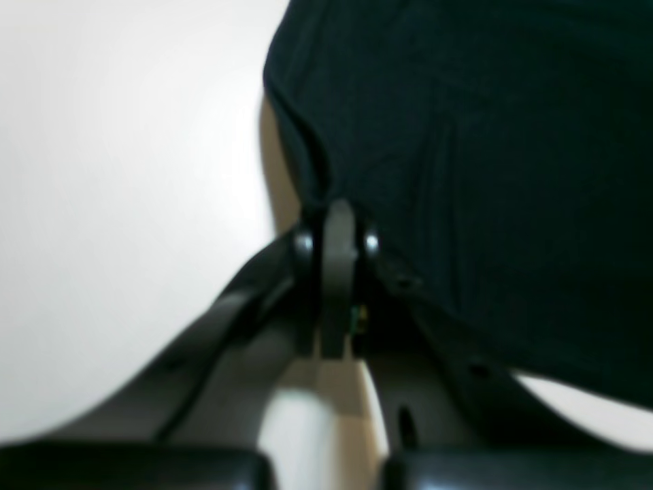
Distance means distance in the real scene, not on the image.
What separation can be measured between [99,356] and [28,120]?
9.6cm

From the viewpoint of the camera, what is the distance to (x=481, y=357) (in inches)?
2.52

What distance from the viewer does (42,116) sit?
0.472ft

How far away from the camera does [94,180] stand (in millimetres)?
141

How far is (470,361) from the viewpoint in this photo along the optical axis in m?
0.063

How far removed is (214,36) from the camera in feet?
0.533

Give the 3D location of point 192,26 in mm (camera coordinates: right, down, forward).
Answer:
(-59, -96, 162)

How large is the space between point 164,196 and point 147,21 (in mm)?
81

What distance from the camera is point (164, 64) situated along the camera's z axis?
15.6 centimetres

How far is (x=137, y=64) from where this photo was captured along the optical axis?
15.4cm

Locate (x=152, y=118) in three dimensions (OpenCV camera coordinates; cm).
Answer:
(-7.0, -5.1, 15.0)

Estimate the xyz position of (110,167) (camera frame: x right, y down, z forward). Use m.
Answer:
(-0.084, -0.030, 0.143)

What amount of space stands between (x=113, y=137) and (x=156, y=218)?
0.038 metres

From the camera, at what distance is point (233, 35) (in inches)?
6.46

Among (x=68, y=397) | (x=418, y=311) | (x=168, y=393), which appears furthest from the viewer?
(x=68, y=397)

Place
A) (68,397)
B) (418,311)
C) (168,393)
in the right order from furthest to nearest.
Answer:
(68,397)
(418,311)
(168,393)

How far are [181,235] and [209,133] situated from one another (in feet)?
0.144

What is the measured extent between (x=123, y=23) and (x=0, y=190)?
8.5 centimetres

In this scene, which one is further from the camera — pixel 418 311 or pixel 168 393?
pixel 418 311

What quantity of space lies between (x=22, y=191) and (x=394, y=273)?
0.140 meters

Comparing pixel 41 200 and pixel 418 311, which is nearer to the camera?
pixel 418 311

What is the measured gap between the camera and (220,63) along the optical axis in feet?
0.525

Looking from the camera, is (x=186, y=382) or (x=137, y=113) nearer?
(x=186, y=382)
